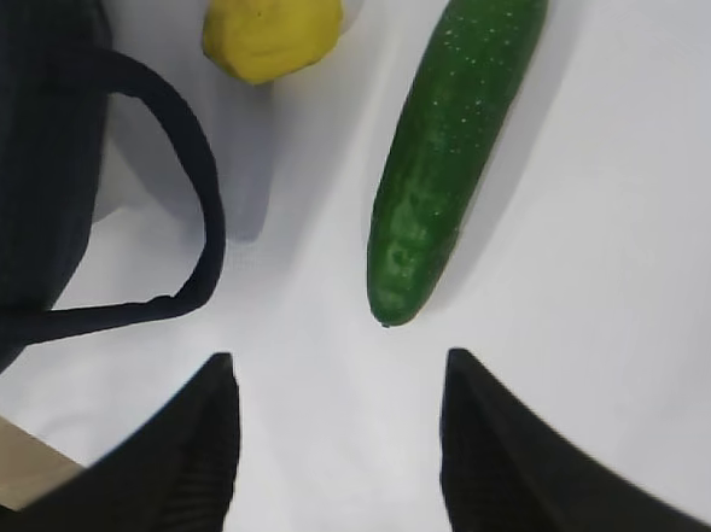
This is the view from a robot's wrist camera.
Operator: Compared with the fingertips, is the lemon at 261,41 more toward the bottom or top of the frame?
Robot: top
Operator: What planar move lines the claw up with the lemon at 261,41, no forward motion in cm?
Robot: left 2.8; up 5.6
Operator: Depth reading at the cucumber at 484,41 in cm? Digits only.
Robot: 23.1
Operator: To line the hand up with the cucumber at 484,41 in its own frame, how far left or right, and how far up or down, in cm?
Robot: right 6.1; up 5.8
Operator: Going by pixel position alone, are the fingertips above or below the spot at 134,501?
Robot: above
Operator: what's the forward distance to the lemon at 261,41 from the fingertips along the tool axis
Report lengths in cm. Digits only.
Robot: 17.3
